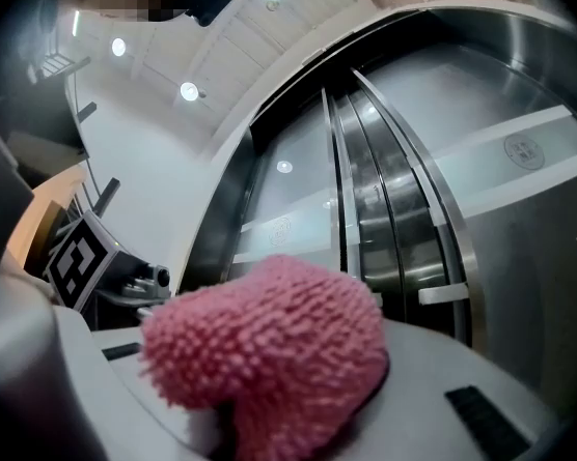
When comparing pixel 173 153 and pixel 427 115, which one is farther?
pixel 173 153

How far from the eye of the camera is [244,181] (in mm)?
1115

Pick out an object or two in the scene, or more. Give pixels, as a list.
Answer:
- pink cloth (274, 357)

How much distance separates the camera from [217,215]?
92.2 centimetres

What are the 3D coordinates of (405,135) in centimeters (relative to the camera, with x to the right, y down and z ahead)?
(30.8, -25.3, 31.1)

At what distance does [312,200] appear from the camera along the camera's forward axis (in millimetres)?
597

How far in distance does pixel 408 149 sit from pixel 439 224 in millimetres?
256

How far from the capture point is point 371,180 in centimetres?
42.2

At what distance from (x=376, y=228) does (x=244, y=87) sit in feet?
13.20

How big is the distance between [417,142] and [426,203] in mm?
151

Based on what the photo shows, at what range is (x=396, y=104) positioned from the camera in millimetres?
444

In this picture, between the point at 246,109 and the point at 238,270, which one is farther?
the point at 246,109

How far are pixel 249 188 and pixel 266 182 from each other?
0.675ft

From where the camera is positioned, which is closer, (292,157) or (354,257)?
(354,257)

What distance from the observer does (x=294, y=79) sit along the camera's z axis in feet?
3.68

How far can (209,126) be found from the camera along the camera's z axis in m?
3.38

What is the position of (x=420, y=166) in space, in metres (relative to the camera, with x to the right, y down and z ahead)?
(0.359, -0.173, 0.324)

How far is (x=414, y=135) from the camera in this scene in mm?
284
